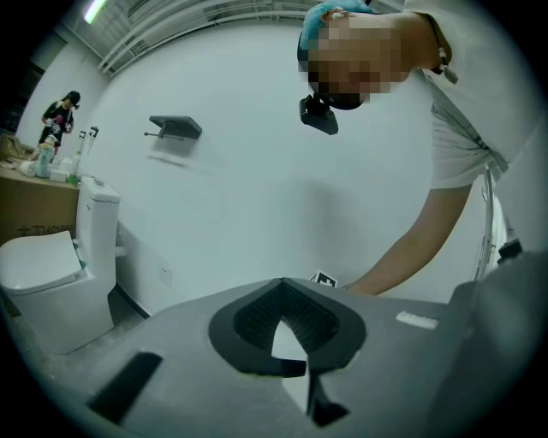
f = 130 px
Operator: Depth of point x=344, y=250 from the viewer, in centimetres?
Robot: About 41.4 cm.
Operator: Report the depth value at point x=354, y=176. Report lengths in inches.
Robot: The depth is 16.4 in.
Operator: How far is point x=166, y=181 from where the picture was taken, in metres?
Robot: Approximately 0.443 m.
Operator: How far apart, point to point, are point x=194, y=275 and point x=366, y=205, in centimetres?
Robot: The distance is about 69.8 cm.
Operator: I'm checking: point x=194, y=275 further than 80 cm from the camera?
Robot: no
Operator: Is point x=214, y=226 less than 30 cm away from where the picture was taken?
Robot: no
